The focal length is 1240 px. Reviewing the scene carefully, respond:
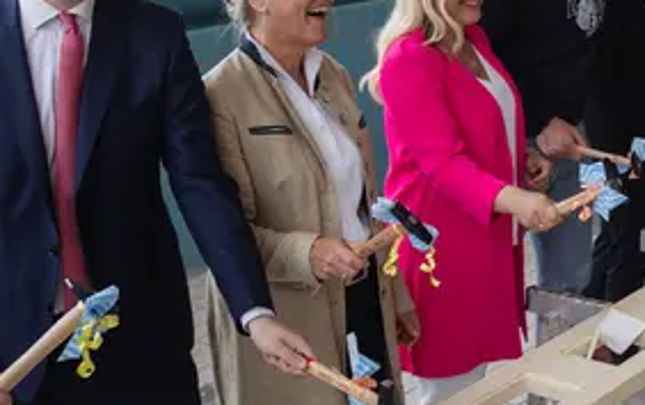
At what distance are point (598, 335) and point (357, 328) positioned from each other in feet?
1.69

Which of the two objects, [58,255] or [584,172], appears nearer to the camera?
[58,255]

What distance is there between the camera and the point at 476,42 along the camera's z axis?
301 centimetres

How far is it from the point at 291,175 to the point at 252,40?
290mm

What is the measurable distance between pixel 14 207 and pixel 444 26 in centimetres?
109

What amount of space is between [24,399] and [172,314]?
0.99 ft

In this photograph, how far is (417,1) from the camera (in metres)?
2.84

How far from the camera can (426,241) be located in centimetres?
227

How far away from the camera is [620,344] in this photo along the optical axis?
8.22 feet

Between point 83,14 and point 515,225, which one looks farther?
point 515,225

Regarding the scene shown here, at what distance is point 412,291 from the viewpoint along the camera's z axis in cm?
298

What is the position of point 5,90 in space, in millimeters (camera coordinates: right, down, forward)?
(-545, -195, 2218)

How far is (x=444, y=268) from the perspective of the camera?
9.69ft

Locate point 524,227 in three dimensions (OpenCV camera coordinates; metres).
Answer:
(0.48, 0.06, 2.89)

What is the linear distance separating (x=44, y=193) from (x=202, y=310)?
298 cm

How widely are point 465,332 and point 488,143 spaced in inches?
18.1

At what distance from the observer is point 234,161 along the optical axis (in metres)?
2.50

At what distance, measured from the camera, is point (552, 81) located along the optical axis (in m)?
3.41

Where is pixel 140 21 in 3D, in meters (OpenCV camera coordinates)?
(-0.33, -0.33, 2.31)

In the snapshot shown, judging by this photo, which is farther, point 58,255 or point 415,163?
point 415,163

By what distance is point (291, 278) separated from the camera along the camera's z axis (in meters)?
2.44
